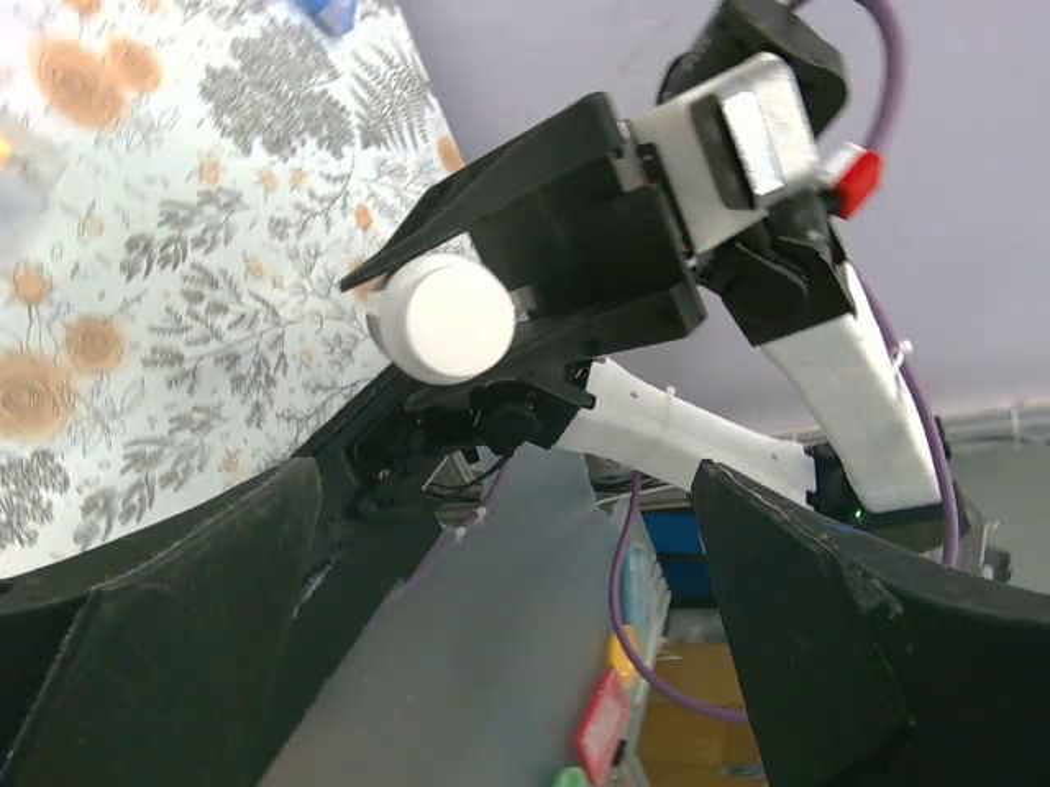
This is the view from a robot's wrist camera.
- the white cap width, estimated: 1.9 inches
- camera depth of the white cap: 8.7 inches
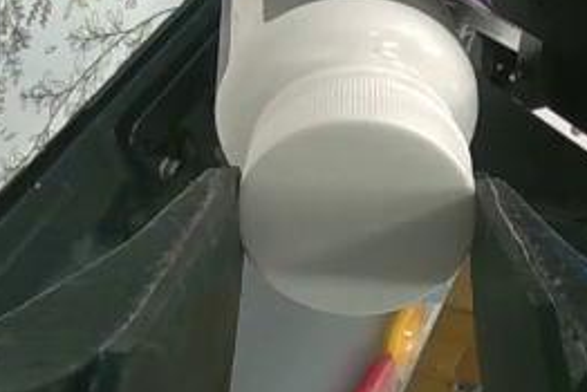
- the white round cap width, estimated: 1.4 inches
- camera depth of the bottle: 5.2 inches
